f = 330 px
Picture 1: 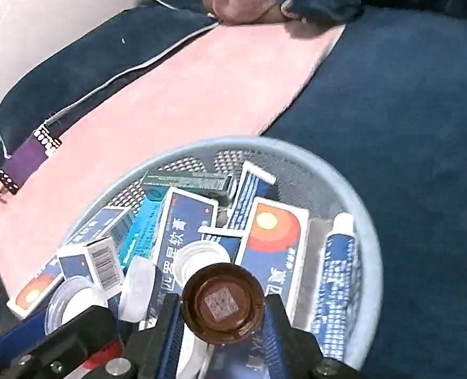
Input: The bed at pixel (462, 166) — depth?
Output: 26.0cm
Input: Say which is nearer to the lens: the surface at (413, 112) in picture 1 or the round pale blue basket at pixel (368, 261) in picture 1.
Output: The round pale blue basket at pixel (368, 261) in picture 1
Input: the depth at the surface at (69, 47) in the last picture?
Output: 82.9cm
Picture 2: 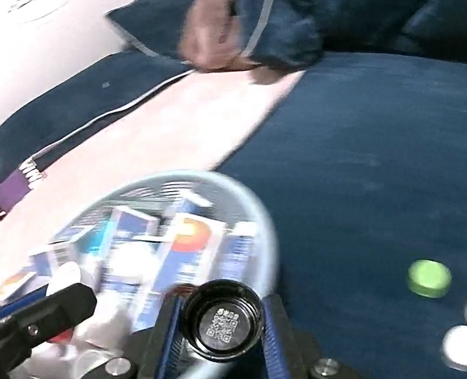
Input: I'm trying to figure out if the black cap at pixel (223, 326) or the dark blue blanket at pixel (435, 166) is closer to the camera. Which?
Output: The black cap
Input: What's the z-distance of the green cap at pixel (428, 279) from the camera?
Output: 21.1cm
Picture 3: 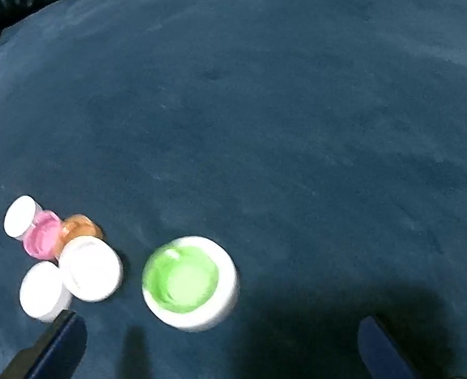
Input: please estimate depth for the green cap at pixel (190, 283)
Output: 13.1cm
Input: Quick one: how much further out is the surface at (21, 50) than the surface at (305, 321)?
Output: 27.9cm
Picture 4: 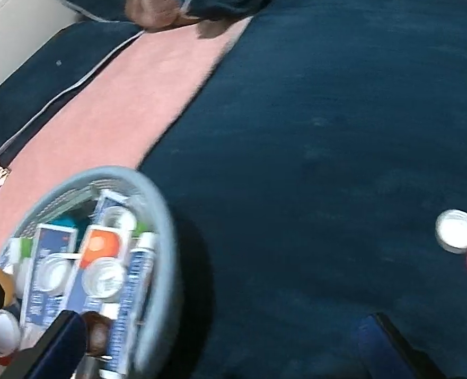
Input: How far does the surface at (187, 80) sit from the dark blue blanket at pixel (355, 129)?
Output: 31.1cm
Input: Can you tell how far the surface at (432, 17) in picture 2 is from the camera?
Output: 48.1cm
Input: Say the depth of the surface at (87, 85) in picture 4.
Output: 75.0cm
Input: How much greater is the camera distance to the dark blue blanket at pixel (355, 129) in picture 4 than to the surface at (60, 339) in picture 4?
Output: 21.9cm
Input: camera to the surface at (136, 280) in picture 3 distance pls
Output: 15.0cm
